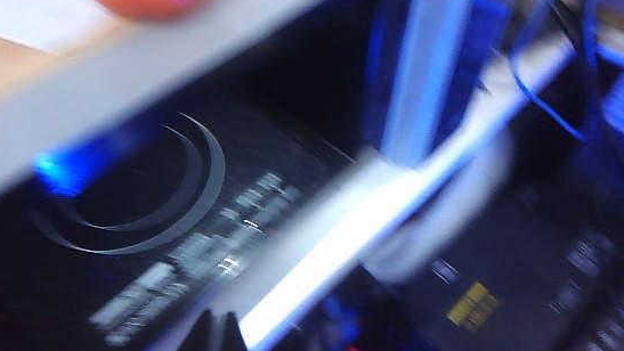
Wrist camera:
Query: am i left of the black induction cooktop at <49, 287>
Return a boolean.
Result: false
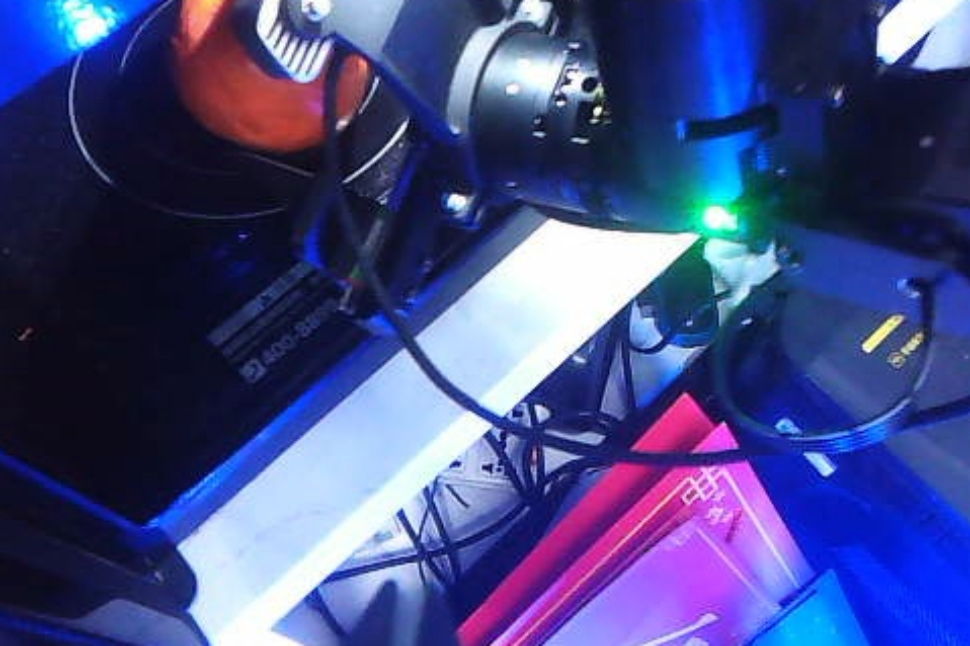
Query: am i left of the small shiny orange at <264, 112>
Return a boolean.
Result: false
